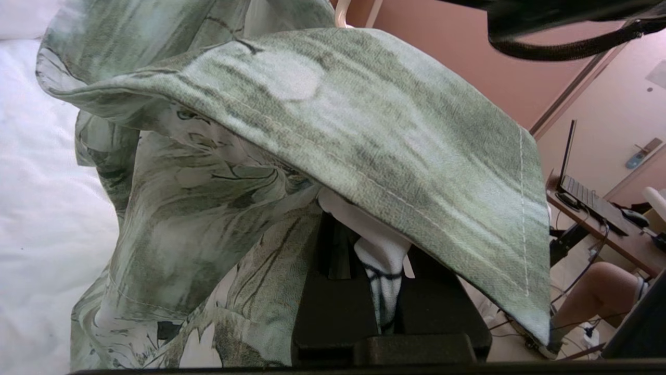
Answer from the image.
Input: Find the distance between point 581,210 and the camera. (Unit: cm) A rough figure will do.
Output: Approximately 97 centimetres.
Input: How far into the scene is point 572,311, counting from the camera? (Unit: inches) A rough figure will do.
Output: I'd estimate 53 inches.
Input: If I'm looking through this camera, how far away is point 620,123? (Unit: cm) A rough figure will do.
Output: Approximately 274 centimetres.
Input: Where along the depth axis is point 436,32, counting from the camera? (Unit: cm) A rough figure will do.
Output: Roughly 237 centimetres.
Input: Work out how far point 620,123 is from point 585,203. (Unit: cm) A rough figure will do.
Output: Straight line: 244 centimetres.
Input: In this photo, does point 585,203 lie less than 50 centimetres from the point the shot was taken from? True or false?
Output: False
